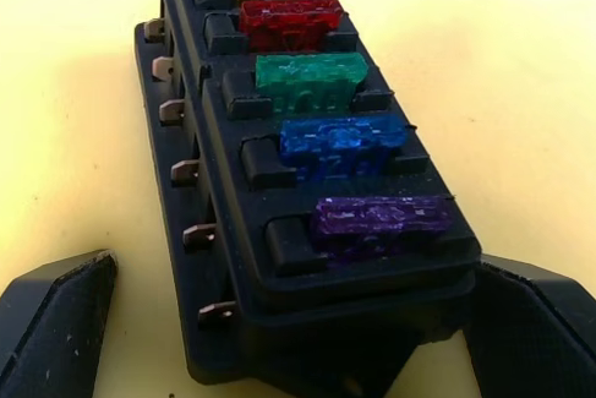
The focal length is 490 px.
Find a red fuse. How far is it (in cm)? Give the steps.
Location: (291, 23)
Edge pixels: (240, 27), (338, 23)
Size in pixels = √((338 - 240)² + (27 - 23)²) = 98 px
Physical size ≈ 2.1 cm
Distance = focal length · physical size / size in pixels = 490 · 2.1 / 98 = 10.5 cm
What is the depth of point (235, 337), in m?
0.079
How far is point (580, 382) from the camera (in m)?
0.062
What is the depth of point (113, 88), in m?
0.135
